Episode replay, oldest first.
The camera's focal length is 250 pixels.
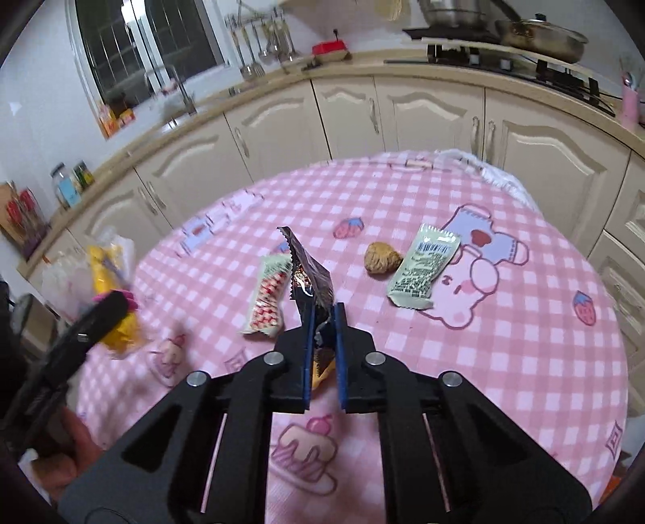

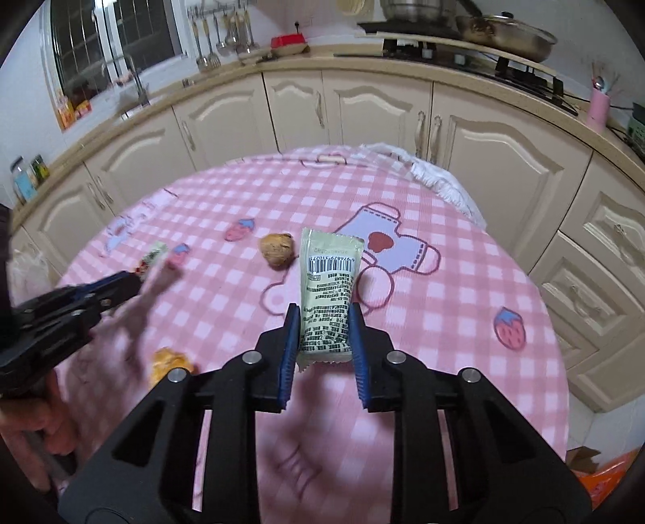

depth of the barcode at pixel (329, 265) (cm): 13
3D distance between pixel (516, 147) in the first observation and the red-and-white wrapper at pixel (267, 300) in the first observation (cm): 65
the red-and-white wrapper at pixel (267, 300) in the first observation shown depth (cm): 19
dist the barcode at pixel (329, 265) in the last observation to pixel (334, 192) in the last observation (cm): 13
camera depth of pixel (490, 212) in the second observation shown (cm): 54
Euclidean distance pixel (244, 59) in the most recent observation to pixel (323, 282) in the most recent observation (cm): 164
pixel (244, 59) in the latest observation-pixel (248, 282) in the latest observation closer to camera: pixel (248, 282) in the latest observation
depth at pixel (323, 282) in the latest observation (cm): 13
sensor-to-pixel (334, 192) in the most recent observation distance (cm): 24
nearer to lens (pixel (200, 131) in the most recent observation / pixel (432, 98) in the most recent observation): pixel (432, 98) in the most recent observation
